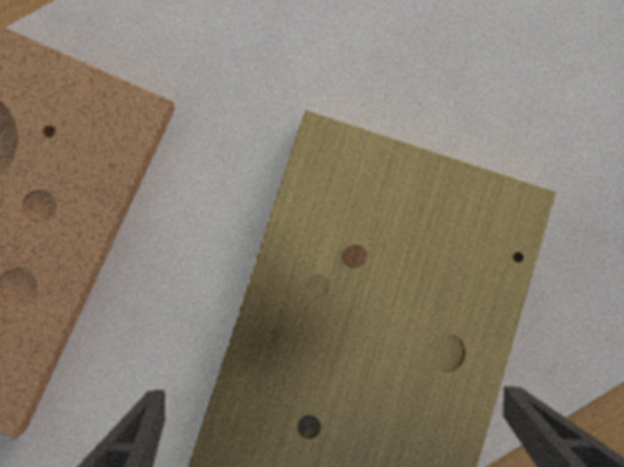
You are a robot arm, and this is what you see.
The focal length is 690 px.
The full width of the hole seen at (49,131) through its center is 0.006 m.
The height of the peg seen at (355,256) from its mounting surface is 0.009 m.
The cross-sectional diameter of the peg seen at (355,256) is 0.010 m.
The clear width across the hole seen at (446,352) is 0.016 m.
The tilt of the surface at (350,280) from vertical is 90°.
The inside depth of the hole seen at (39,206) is 0.003 m.
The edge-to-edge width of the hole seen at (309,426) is 0.010 m.
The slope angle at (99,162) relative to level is 0°.
